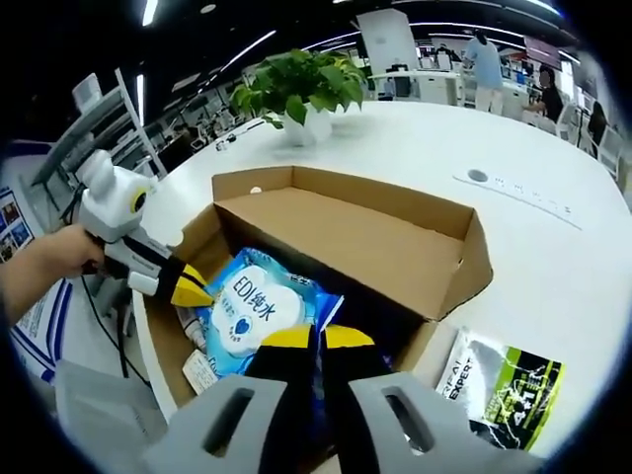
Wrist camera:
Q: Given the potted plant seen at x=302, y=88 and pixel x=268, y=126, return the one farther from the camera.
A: pixel x=268, y=126
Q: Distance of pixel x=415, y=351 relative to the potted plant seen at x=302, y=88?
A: 540 mm
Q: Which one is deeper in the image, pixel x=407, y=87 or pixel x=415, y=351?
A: pixel x=407, y=87
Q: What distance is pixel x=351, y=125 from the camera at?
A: 614 mm
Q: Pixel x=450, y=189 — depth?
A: 279 mm
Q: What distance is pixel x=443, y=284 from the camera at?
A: 120 mm
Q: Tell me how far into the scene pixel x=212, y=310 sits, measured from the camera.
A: 184 mm
